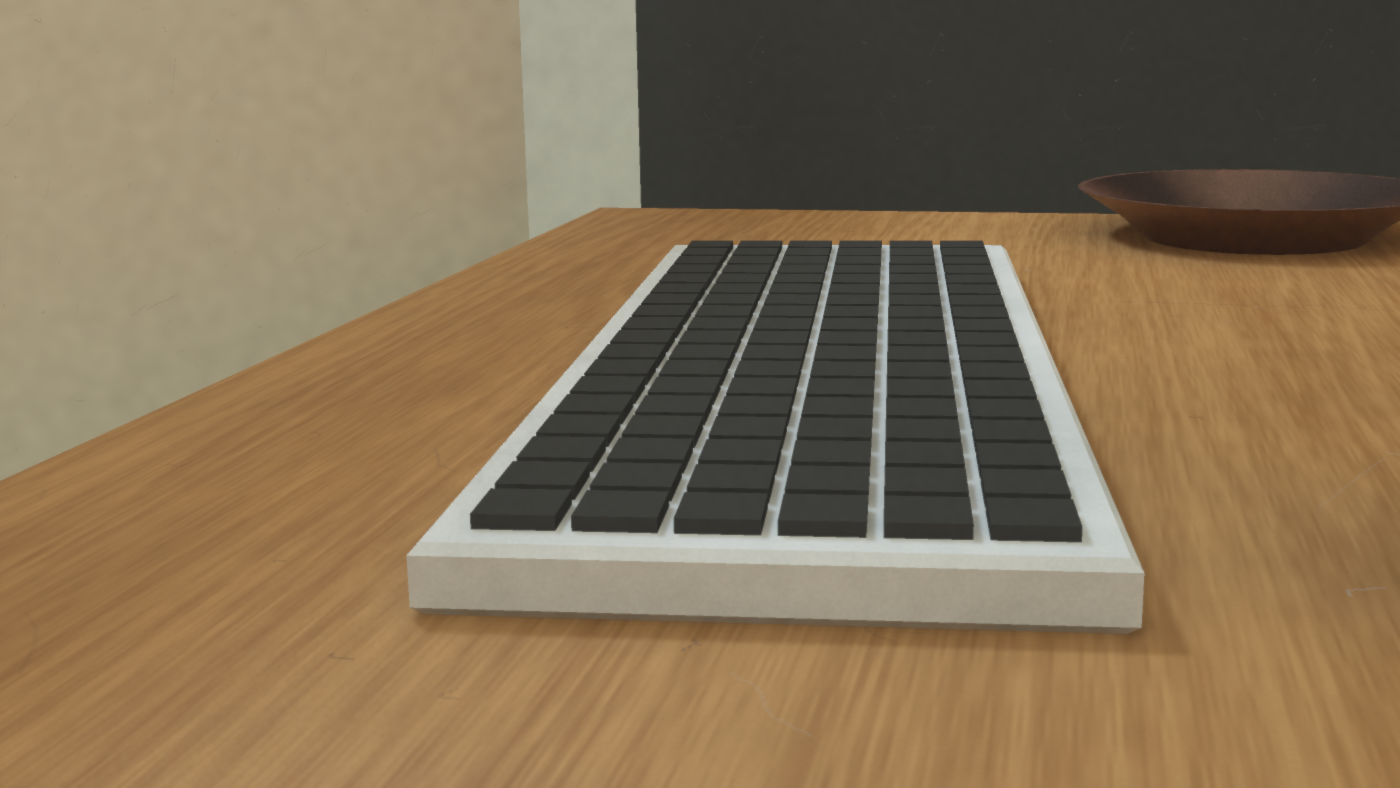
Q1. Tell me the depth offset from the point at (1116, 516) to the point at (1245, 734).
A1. Approximately -5.9 centimetres

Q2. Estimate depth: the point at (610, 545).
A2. Approximately 28.9 centimetres

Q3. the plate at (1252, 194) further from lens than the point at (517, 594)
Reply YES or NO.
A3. YES

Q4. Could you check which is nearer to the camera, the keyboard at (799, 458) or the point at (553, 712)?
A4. The point at (553, 712)

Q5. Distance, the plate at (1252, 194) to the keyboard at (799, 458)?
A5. Approximately 51.1 centimetres

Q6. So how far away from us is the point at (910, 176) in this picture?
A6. Approximately 94.5 centimetres

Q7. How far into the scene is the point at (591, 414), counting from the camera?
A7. Approximately 37.1 centimetres

